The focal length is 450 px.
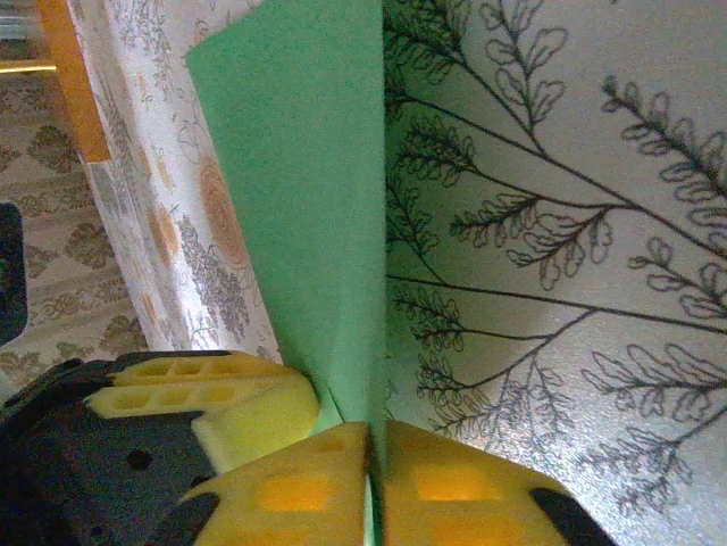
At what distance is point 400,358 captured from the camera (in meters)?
0.100

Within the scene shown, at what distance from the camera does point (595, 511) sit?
0.223ft

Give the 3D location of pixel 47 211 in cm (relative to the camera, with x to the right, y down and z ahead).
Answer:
(-43.9, -8.5, 60.2)

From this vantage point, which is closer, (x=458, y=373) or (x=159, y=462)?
(x=458, y=373)

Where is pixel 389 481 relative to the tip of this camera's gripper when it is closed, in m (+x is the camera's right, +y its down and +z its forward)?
(0.002, -0.004, -0.027)

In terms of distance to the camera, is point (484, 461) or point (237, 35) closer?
point (484, 461)

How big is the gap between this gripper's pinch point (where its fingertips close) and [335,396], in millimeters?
37

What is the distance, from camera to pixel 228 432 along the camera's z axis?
118 millimetres

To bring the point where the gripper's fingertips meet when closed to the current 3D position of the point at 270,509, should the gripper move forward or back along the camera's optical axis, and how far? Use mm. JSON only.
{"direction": "back", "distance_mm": 28}

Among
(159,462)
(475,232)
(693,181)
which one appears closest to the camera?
(693,181)

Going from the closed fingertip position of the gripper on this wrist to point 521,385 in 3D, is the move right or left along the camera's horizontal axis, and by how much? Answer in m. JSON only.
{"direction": "right", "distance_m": 0.024}

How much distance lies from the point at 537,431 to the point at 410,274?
0.035m

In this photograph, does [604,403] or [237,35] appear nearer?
[604,403]

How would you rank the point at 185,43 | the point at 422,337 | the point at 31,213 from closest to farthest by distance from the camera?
the point at 422,337 → the point at 185,43 → the point at 31,213

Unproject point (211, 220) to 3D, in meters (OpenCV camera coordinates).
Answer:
(-0.064, -0.022, 0.183)

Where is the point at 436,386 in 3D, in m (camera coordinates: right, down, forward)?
(0.014, 0.023, 0.092)

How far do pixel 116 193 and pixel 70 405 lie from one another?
1.041 ft

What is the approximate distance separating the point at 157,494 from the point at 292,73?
11.1 centimetres

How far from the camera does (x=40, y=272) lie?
0.592 metres

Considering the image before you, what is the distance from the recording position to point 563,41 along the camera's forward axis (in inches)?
1.98

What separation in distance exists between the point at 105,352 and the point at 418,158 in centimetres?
67.9

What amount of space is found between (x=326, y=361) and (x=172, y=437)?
0.146 feet

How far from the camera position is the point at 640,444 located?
5.8 cm

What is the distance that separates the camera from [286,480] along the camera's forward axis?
0.230 ft

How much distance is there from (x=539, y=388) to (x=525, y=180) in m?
0.033

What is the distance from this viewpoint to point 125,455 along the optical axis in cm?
11.4

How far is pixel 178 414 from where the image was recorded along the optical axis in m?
0.118
